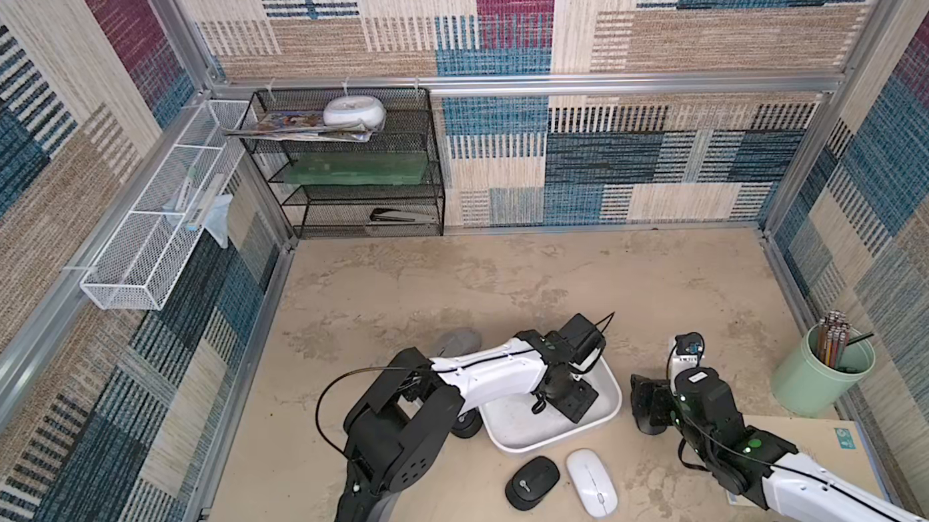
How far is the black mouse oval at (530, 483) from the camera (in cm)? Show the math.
Actual size ≈ 10.2 cm
Opposite edges: (510, 508), (550, 458)
Apparent size = √((550 - 510)² + (508 - 458)²) = 64 px
Focal length ≈ 510 px
Distance = focal length × actual size / apparent size = 510 × 10.2 / 64 = 81.3 cm
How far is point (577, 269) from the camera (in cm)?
115.1
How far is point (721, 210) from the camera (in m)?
1.242
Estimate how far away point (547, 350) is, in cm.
70.1
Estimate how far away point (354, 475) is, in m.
0.560
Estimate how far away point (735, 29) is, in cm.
90.2
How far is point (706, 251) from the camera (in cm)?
119.4
